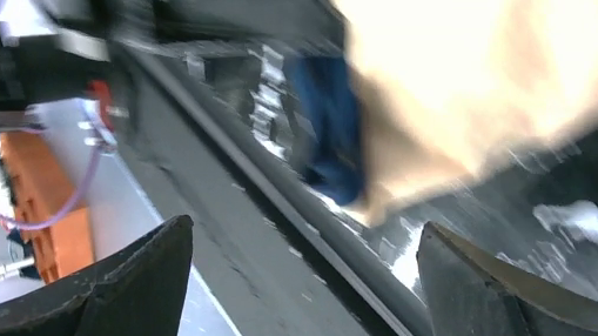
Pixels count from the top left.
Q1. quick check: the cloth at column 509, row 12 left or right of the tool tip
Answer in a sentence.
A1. Horizontally, the cloth at column 509, row 12 is offset from the gripper to the right.

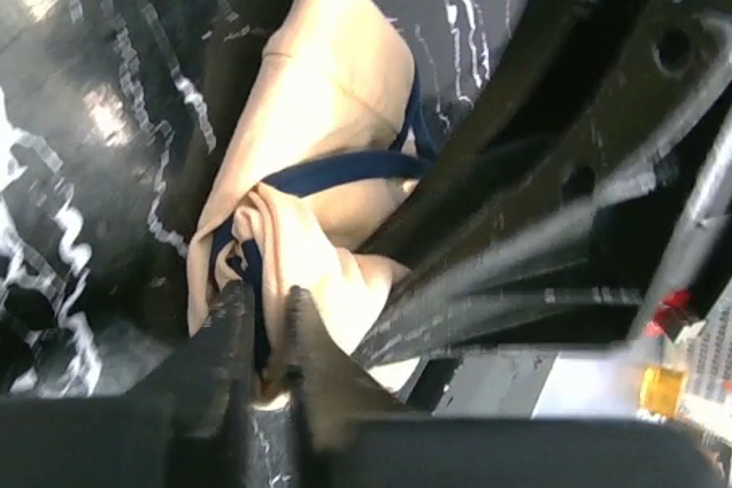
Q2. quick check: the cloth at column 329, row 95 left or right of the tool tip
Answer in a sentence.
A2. Horizontally, the cloth is offset from the gripper to the right.

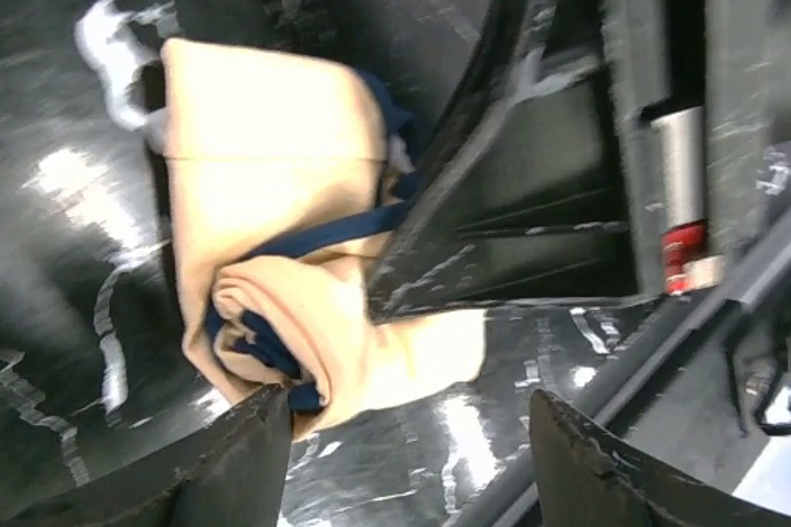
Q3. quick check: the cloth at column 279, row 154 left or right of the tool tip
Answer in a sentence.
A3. Horizontally, the cloth is offset from the gripper to the left.

